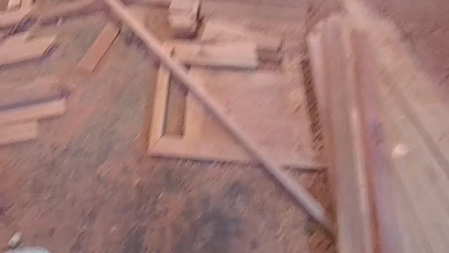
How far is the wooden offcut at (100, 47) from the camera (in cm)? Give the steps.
Edges: (116, 24), (82, 72)
True span ≈ 37.7 cm
Span in the image = √((116 − 82)² + (72 − 24)²) = 59 px
Focal length ≈ 290 px
Depth = focal length × true span / span in the image = 290 × 37.7 / 59 = 185.3 cm
